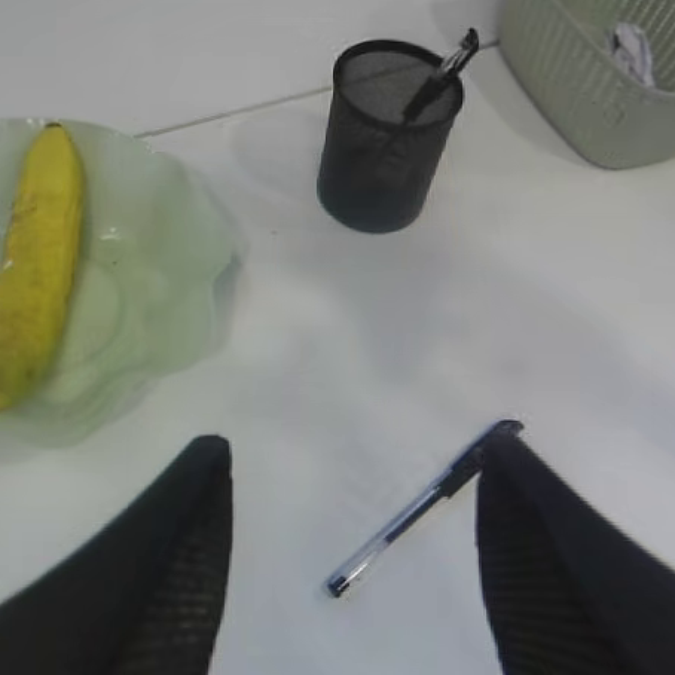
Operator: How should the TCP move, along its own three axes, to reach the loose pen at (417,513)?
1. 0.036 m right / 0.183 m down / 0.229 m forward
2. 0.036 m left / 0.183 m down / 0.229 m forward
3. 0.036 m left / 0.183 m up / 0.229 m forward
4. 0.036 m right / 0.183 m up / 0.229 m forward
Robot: 1
